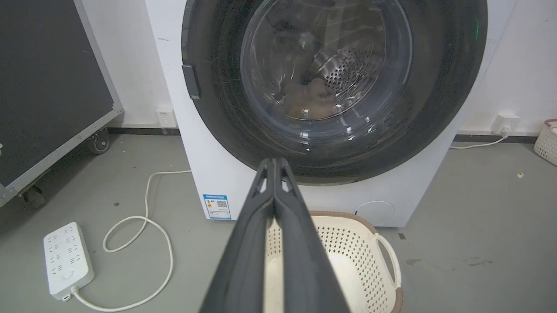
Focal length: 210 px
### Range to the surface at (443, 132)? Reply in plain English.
The surface at (443, 132) lies at roughly 0.441 metres from the camera.

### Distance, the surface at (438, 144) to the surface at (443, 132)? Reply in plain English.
A straight line from the surface at (438, 144) to the surface at (443, 132) would be 0.029 metres long.

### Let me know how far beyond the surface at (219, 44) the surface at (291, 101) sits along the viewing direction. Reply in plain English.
Along the optical axis, the surface at (291, 101) is offset behind the surface at (219, 44) by 0.112 metres.

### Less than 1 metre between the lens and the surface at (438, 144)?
Yes.

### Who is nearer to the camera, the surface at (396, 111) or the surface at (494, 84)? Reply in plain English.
Of the surface at (396, 111) and the surface at (494, 84), the shallower in depth is the surface at (396, 111).

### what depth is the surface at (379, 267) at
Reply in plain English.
The camera sees the surface at (379, 267) at a depth of 0.454 metres.

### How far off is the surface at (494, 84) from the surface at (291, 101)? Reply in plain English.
The distance of the surface at (291, 101) from the surface at (494, 84) is about 1.033 metres.

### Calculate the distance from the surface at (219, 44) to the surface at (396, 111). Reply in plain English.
Measured point to point, the surface at (219, 44) and the surface at (396, 111) are 0.346 metres apart.

